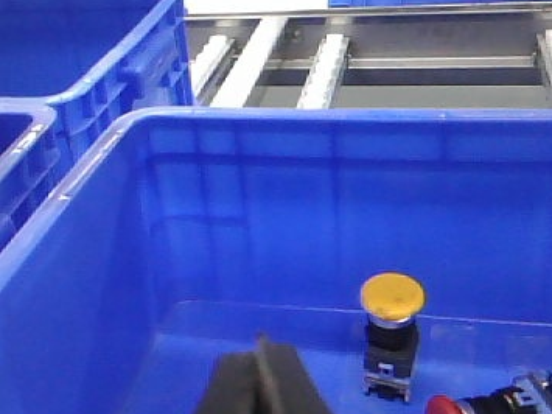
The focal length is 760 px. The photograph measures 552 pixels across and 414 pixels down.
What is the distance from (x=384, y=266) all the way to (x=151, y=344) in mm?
175

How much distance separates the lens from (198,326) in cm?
56.4

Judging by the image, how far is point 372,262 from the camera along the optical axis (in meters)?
0.54

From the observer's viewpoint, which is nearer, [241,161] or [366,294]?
[366,294]

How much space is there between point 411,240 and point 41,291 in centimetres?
25.2

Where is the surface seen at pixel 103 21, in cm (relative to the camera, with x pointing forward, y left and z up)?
(82.7, 18.8, 20.3)

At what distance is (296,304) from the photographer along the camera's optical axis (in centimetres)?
57.1

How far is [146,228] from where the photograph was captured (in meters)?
0.53

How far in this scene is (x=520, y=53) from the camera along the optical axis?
3.690ft

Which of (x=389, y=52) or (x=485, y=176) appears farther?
(x=389, y=52)

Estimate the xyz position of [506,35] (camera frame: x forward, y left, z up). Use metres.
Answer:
(1.121, -0.331, 0.248)

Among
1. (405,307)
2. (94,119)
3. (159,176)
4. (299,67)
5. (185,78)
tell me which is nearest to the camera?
(405,307)

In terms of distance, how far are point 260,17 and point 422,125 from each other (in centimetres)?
72.9

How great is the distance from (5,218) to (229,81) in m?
0.52

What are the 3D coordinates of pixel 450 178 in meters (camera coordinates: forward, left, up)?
(0.493, -0.111, 0.018)

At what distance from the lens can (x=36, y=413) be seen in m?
0.39

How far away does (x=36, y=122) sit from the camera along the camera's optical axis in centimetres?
50.8

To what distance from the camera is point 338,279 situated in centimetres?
55.2

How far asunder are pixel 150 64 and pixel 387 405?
348 millimetres

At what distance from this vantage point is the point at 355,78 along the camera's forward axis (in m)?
1.13

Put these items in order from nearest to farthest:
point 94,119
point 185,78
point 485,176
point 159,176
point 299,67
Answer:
1. point 485,176
2. point 159,176
3. point 94,119
4. point 185,78
5. point 299,67

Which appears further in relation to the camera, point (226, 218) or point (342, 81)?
point (342, 81)

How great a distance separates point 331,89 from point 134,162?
515 millimetres
